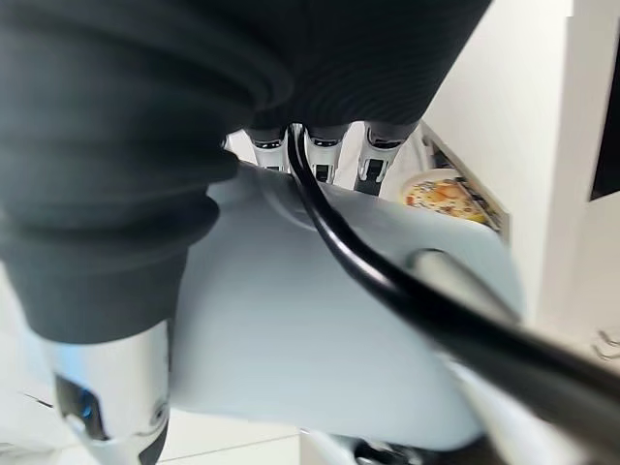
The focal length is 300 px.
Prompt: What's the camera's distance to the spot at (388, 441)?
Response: That's 11.4 centimetres.

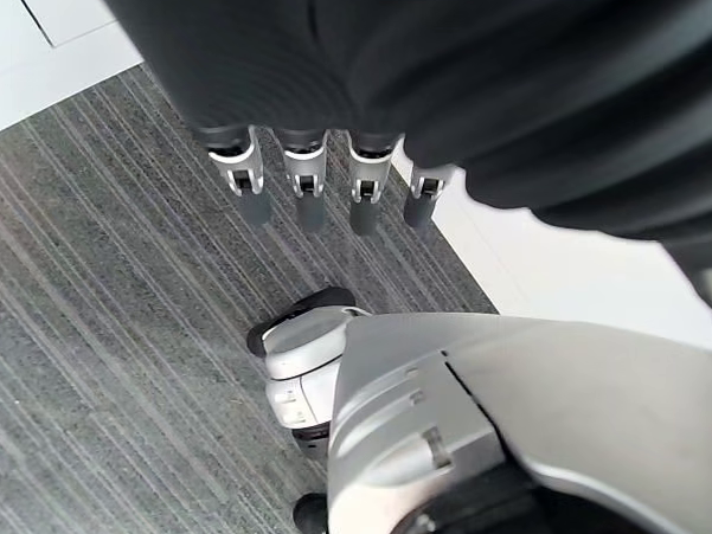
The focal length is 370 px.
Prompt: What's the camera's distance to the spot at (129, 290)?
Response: That's 56.3 centimetres.

